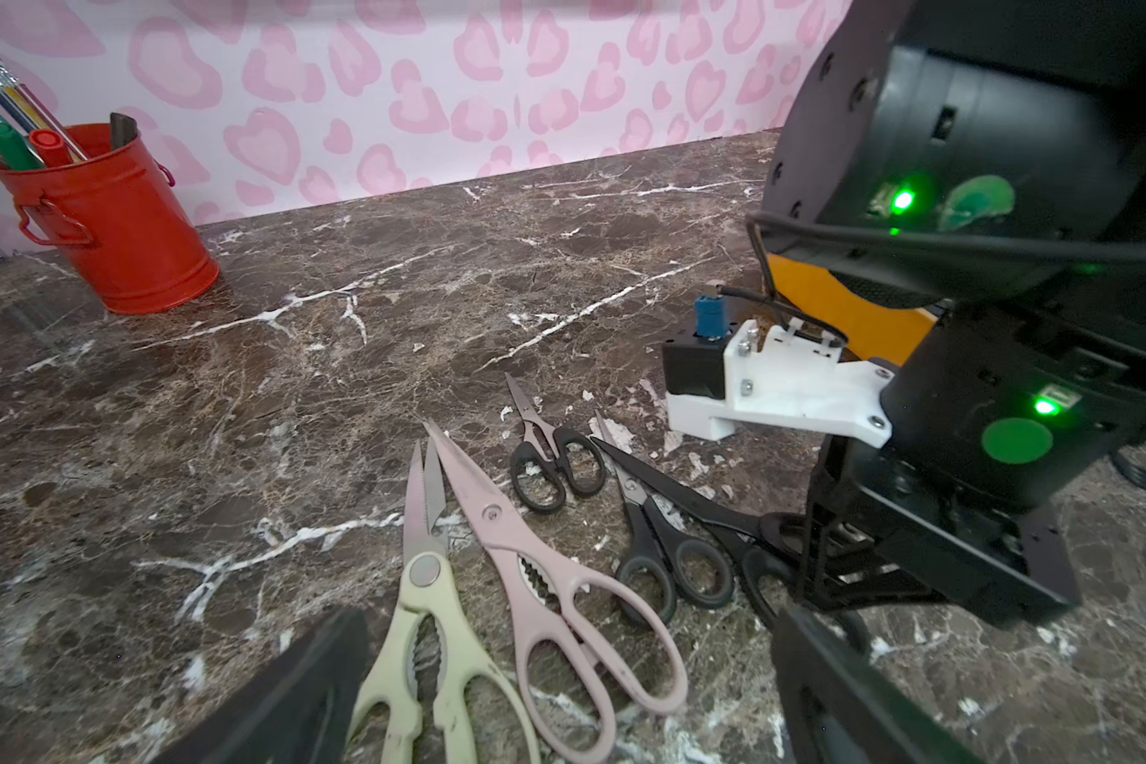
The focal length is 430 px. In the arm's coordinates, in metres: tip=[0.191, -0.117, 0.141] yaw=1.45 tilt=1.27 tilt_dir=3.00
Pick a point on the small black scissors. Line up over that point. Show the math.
Small black scissors: pixel (562, 438)
Spot straight below the gripper: (551, 741)
Gap right in the image ~ 0.003 m
Gap up in the image ~ 0.150 m
Image right, in the arm's axes = (cos(yaw), sin(yaw)) = (cos(1.45), sin(1.45)) = (0.121, 0.993)
Image up, in the arm's axes = (-sin(yaw), cos(yaw)) = (-0.993, 0.121)
Move = gap right * image right + gap up * image up = 0.003 * (0.121, 0.993) + 0.150 * (-0.993, 0.121) = (-0.149, 0.021) m
New position = tip + move = (0.191, -0.117) + (-0.149, 0.021) = (0.042, -0.096) m
Length of the move = sqrt((-0.149)**2 + 0.021**2) = 0.150 m
Already lined up (within 0.02 m)? 0.150 >= 0.02, so no
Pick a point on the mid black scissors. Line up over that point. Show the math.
Mid black scissors: pixel (733, 526)
Spot straight below the gripper: (551, 741)
Gap right in the image ~ 0.103 m
Gap up in the image ~ 0.093 m
Image right, in the arm's axes = (cos(yaw), sin(yaw)) = (cos(1.45), sin(1.45)) = (0.121, 0.993)
Image up, in the arm's axes = (-sin(yaw), cos(yaw)) = (-0.993, 0.121)
Move = gap right * image right + gap up * image up = 0.103 * (0.121, 0.993) + 0.093 * (-0.993, 0.121) = (-0.080, 0.114) m
New position = tip + move = (0.191, -0.117) + (-0.080, 0.114) = (0.111, -0.003) m
Length of the move = sqrt((-0.080)**2 + 0.114**2) = 0.139 m
Already lined up (within 0.02 m)? 0.139 >= 0.02, so no
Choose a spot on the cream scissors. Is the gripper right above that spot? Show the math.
Cream scissors: pixel (428, 591)
Spot straight below the gripper: (551, 741)
Gap right in the image ~ -0.063 m
Gap up in the image ~ 0.055 m
Image right, in the arm's axes = (cos(yaw), sin(yaw)) = (cos(1.45), sin(1.45)) = (0.121, 0.993)
Image up, in the arm's axes = (-sin(yaw), cos(yaw)) = (-0.993, 0.121)
Move = gap right * image right + gap up * image up = -0.063 * (0.121, 0.993) + 0.055 * (-0.993, 0.121) = (-0.062, -0.056) m
New position = tip + move = (0.191, -0.117) + (-0.062, -0.056) = (0.129, -0.173) m
Length of the move = sqrt((-0.062)**2 + (-0.056)**2) = 0.084 m
Lined up (within 0.02 m)? 0.084 >= 0.02, so no
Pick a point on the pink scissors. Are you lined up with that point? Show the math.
Pink scissors: pixel (497, 524)
Spot straight below the gripper: (551, 741)
Gap right in the image ~ -0.033 m
Gap up in the image ~ 0.093 m
Image right, in the arm's axes = (cos(yaw), sin(yaw)) = (cos(1.45), sin(1.45)) = (0.121, 0.993)
Image up, in the arm's axes = (-sin(yaw), cos(yaw)) = (-0.993, 0.121)
Move = gap right * image right + gap up * image up = -0.033 * (0.121, 0.993) + 0.093 * (-0.993, 0.121) = (-0.096, -0.022) m
New position = tip + move = (0.191, -0.117) + (-0.096, -0.022) = (0.095, -0.139) m
Length of the move = sqrt((-0.096)**2 + (-0.022)**2) = 0.098 m
Lined up (within 0.02 m)? 0.098 >= 0.02, so no
